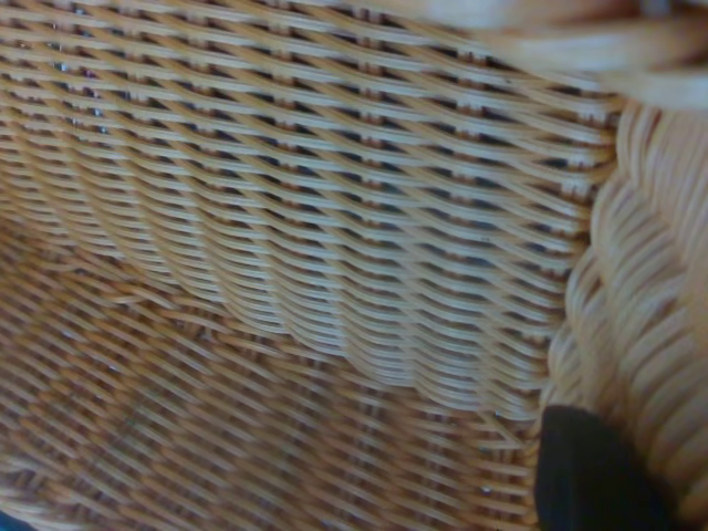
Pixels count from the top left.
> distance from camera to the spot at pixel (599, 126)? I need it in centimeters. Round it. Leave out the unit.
16
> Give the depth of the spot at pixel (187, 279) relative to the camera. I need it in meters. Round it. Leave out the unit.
0.26
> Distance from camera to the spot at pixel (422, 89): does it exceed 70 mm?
yep
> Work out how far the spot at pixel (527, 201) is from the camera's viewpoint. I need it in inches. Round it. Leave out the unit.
7
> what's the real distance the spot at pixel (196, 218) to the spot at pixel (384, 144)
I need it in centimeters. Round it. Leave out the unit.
8
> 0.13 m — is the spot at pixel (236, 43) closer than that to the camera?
nope
